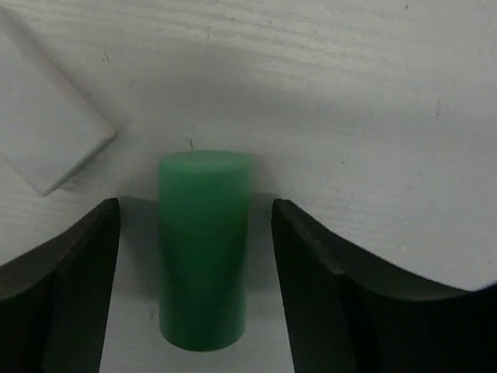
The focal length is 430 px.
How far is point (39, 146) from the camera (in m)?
0.136
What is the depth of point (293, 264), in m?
0.116
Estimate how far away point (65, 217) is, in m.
0.153
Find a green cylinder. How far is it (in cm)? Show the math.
Location: (202, 185)
Edge pixels: (204, 151), (204, 350)
Size in the image = 350 - 151 = 199 px
Real size ~ 6.3 cm
Depth = focal length * real size / size in the image = 430 * 6.3 / 199 = 13.6 cm
